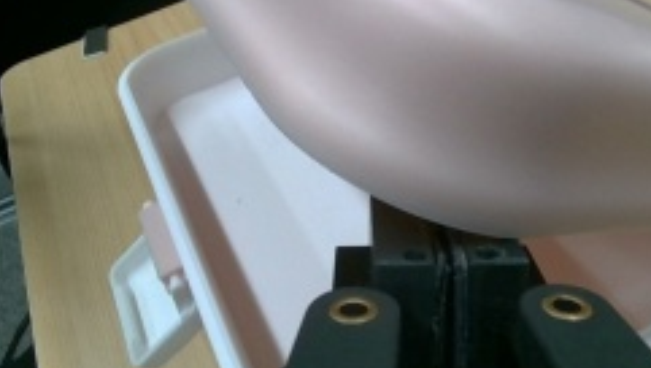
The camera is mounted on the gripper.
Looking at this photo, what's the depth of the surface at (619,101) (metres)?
0.074 m
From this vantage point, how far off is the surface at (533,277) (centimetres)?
7.9 cm
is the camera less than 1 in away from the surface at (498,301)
No
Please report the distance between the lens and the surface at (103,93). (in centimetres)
49.5 cm
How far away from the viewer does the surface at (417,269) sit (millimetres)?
76 mm
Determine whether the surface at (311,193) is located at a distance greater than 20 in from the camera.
No
